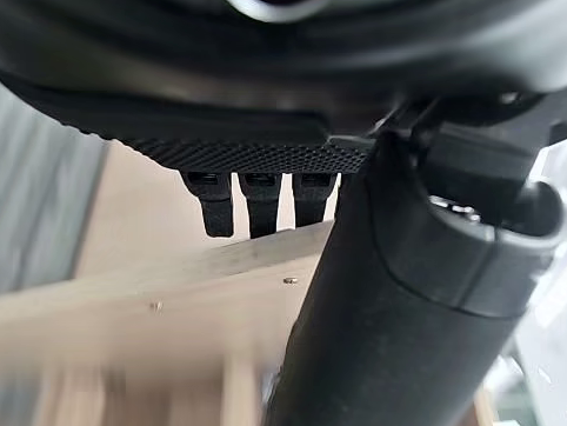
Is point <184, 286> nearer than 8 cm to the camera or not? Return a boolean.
False
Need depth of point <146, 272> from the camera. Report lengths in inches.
Roughly 6.7 in
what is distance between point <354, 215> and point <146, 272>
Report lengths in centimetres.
Roughly 13.7 cm
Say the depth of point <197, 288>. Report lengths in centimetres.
Roughly 15.6 cm
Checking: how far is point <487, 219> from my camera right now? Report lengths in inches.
Roughly 2.2 in
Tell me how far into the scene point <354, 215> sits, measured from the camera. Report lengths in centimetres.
Roughly 6.2 cm
